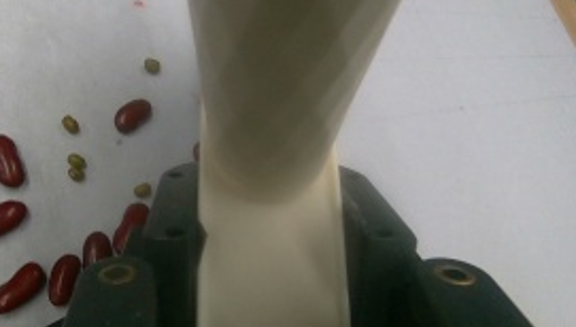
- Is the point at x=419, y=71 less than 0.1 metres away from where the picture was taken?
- no
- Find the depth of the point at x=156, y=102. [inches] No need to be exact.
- around 6 inches
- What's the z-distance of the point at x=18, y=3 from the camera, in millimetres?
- around 146 millimetres
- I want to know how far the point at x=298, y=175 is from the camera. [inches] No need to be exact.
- around 3 inches
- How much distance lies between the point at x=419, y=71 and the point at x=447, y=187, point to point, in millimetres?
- around 64 millimetres
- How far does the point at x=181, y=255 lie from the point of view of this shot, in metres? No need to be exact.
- around 0.08 metres
